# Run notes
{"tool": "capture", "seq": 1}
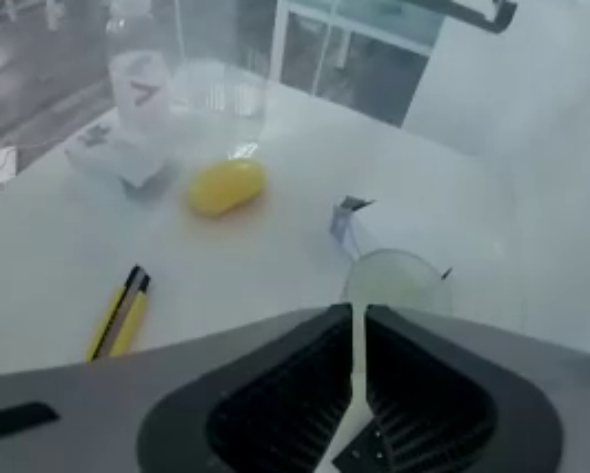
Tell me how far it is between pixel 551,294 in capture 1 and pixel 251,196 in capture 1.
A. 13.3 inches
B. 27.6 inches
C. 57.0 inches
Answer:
A. 13.3 inches
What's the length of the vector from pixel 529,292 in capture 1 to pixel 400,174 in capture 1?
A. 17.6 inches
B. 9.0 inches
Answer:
B. 9.0 inches
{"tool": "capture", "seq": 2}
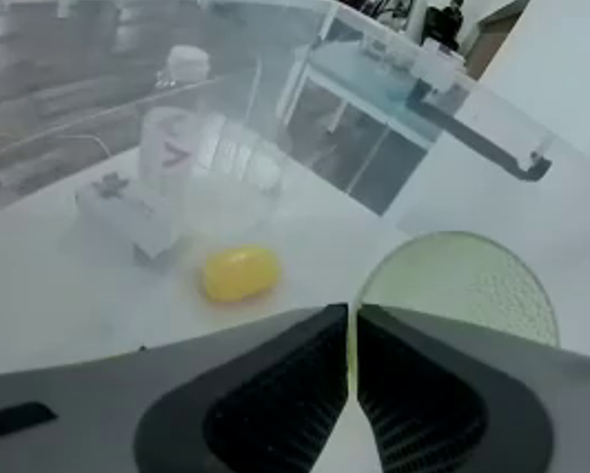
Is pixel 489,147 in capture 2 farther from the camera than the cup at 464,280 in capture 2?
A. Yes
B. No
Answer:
A. Yes
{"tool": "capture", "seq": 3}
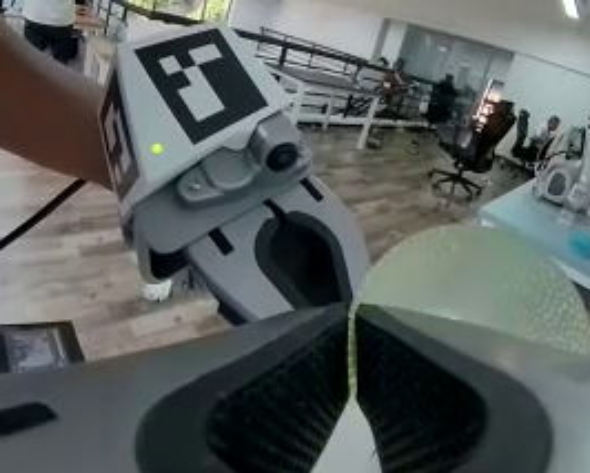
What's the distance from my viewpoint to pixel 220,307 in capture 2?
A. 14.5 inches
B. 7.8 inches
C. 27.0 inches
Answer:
A. 14.5 inches
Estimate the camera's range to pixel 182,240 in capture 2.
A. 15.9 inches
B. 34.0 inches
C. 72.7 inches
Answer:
A. 15.9 inches
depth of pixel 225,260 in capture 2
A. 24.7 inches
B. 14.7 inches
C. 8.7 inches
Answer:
B. 14.7 inches
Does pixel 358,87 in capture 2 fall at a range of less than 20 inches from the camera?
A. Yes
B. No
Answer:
A. Yes
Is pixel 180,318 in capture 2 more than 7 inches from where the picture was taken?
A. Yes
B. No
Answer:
A. Yes
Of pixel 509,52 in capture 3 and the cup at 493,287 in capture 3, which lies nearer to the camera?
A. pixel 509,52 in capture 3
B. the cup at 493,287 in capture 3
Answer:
B. the cup at 493,287 in capture 3
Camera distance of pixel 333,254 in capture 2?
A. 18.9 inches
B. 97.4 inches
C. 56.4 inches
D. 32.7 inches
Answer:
A. 18.9 inches
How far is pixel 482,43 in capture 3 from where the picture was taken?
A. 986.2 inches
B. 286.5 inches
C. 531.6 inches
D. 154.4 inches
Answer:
D. 154.4 inches
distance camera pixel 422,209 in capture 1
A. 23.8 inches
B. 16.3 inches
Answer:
B. 16.3 inches
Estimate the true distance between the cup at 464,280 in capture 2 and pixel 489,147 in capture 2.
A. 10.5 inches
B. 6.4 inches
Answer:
A. 10.5 inches
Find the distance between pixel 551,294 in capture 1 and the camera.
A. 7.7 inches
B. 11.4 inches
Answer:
B. 11.4 inches
